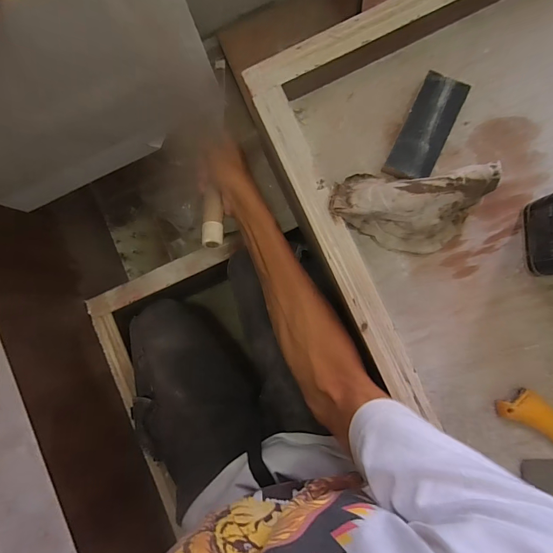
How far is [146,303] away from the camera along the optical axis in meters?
0.60

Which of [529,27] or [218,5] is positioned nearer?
[529,27]

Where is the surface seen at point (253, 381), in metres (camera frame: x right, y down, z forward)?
(-0.033, 0.147, 0.497)

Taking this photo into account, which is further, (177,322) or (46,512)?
(177,322)

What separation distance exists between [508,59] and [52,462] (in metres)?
0.71

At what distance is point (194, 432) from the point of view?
0.50 metres

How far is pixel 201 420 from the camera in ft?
1.65

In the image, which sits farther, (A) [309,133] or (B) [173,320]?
(B) [173,320]

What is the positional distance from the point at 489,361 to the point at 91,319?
590 millimetres

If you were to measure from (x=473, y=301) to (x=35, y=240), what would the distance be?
65.0cm

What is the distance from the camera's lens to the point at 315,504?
0.916 ft

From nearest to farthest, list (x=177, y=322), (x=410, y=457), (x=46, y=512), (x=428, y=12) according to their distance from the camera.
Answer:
(x=410, y=457) → (x=46, y=512) → (x=428, y=12) → (x=177, y=322)

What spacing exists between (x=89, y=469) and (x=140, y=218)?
1.730 feet

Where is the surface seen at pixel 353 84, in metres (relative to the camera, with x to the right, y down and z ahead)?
(0.095, -0.237, 0.441)

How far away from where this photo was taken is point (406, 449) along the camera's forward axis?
26.0 cm

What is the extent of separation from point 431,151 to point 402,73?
0.11 meters

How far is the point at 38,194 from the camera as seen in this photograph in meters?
0.52

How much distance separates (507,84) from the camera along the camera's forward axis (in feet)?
1.40

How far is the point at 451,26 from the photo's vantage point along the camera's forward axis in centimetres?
43.6

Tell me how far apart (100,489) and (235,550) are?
25.8 centimetres

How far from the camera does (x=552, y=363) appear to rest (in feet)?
1.31

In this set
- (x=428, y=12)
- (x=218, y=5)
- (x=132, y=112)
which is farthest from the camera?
(x=218, y=5)

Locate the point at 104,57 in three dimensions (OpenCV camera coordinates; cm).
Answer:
(-21.4, -27.4, 44.6)
